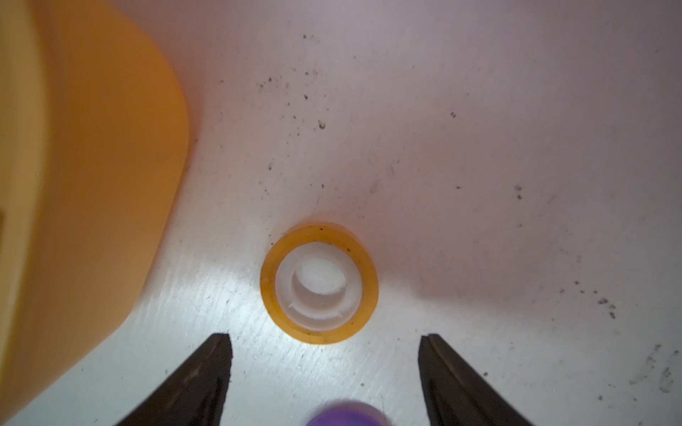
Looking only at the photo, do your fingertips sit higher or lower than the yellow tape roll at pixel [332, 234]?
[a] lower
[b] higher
[a] lower
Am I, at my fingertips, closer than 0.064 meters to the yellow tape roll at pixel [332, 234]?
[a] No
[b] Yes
[b] Yes
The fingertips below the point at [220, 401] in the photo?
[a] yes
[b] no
[b] no
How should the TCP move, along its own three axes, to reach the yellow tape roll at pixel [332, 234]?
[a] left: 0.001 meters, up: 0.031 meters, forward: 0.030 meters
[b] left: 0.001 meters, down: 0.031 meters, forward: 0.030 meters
[a] left: 0.001 meters, up: 0.031 meters, forward: 0.030 meters
